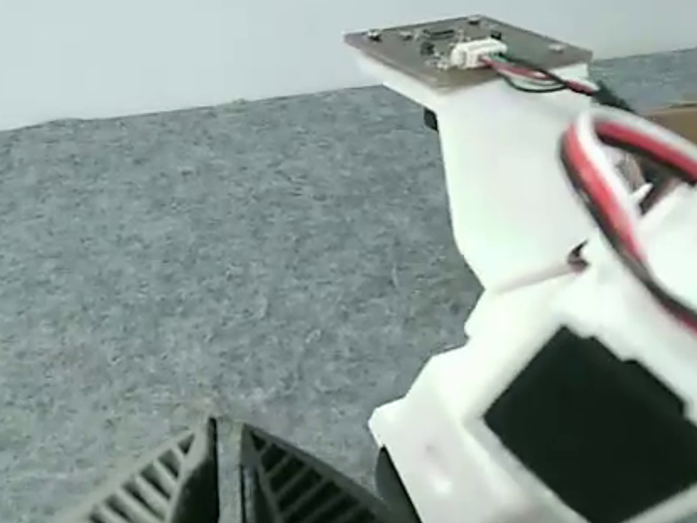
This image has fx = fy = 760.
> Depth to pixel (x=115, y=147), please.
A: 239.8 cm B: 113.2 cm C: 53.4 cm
C
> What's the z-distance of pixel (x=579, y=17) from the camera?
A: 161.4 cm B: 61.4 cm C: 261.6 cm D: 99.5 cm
B
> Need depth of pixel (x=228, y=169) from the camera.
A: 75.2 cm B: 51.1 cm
B
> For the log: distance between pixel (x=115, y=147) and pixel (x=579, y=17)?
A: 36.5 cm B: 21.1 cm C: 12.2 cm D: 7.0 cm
A
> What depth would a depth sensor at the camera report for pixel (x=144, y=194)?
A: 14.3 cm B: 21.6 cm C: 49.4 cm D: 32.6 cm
C
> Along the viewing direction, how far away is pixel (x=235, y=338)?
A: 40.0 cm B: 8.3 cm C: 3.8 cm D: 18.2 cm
A
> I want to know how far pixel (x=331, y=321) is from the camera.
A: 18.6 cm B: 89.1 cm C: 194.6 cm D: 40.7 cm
D
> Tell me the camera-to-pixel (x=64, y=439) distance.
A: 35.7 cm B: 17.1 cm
A
